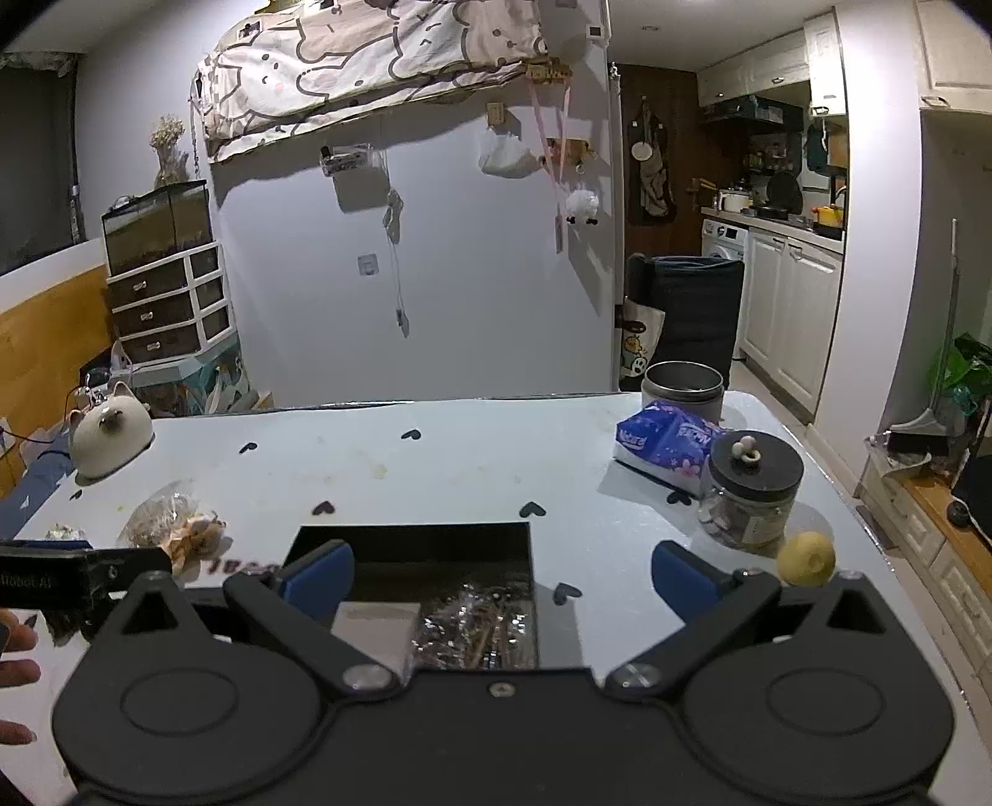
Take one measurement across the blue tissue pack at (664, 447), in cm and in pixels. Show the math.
Real span ~ 8.3 cm
Opposite edges: (652, 475), (682, 409)
Apparent span = sqrt((682 - 652)**2 + (475 - 409)**2) = 72 px
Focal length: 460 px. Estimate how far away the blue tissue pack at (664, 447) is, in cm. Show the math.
Depth = focal length * real span / apparent span = 460 * 8.3 / 72 = 53.0 cm
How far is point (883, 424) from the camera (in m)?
1.312
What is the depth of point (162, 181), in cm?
91.6
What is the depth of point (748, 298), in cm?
237.7
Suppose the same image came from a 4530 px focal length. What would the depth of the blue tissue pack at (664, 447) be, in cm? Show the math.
Depth = focal length * real span / apparent span = 4530 * 8.3 / 72 = 522.2 cm
